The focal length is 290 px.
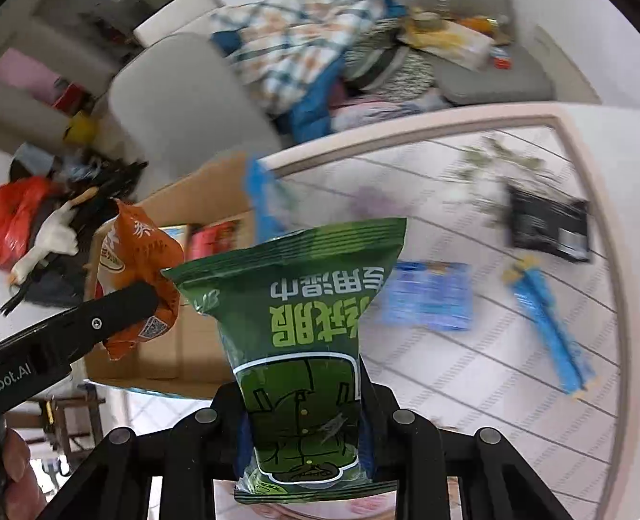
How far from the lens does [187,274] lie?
0.084 metres

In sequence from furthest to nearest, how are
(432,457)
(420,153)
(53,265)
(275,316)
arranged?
(53,265) > (420,153) > (275,316) > (432,457)

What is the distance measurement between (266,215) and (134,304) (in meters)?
0.180

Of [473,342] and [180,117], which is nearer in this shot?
[473,342]

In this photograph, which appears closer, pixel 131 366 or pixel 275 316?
pixel 275 316

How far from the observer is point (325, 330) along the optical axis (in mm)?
82

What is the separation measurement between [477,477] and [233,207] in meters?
0.394

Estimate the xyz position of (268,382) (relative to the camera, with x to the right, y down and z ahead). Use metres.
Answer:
(-0.015, 0.036, 0.081)

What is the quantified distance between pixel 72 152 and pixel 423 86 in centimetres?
228.7

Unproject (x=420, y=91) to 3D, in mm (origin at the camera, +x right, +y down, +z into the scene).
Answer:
(309, -515, 746)

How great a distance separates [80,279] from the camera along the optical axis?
56.50 inches

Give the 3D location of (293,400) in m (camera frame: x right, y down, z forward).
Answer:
(-0.008, 0.042, 0.081)

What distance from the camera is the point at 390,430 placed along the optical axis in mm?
72

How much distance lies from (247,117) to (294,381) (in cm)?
79.3

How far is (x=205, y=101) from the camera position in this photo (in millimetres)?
659

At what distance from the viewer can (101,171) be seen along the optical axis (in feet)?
5.020

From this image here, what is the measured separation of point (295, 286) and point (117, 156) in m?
2.758

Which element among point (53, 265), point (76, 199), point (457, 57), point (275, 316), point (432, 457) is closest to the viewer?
point (432, 457)

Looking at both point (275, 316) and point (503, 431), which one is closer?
point (275, 316)

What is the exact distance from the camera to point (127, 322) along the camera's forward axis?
0.123 meters

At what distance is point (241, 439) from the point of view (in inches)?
2.72

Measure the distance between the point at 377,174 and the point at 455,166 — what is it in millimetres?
100

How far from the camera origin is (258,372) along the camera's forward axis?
0.081 m
